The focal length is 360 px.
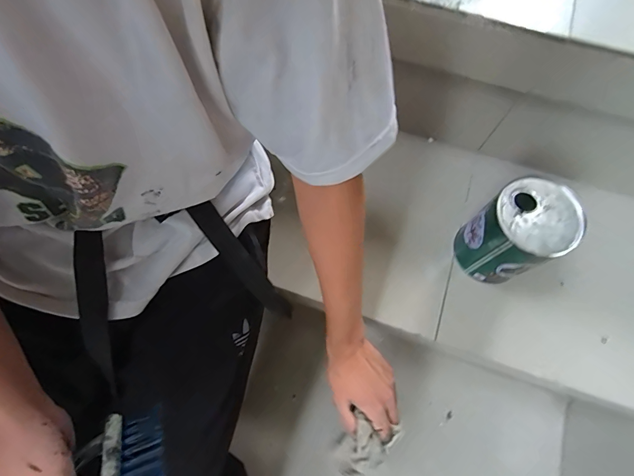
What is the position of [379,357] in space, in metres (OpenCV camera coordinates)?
(0.081, 0.155, 0.468)

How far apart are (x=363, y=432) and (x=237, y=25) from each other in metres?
0.433

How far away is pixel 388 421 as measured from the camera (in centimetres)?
43.8

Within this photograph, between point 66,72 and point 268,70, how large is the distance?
10.5cm

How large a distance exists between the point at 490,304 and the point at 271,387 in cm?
42.2

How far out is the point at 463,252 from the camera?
0.517m

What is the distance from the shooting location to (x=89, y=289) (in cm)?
34.8

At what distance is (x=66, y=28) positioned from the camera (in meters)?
0.166

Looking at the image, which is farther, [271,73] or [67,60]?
[271,73]

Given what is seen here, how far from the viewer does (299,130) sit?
25.4cm

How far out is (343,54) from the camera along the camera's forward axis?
21.7 centimetres

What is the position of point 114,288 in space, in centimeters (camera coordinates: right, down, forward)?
(-20.7, 5.2, 36.8)

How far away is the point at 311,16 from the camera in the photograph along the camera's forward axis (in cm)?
18.7

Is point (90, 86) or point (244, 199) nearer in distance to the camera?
point (90, 86)

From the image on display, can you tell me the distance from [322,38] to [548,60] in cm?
34.2

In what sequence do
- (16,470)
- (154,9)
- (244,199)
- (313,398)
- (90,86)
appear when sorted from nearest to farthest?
1. (154,9)
2. (90,86)
3. (16,470)
4. (244,199)
5. (313,398)

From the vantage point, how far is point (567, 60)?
396 mm

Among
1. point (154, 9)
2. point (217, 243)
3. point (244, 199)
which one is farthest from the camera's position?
point (244, 199)

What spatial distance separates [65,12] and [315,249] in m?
0.277

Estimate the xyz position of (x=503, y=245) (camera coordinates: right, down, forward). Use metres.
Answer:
(0.215, 0.009, 0.414)

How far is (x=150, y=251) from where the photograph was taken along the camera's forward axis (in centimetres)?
36.0

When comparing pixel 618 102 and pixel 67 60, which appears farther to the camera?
pixel 618 102

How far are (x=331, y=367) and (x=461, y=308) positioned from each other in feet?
0.677
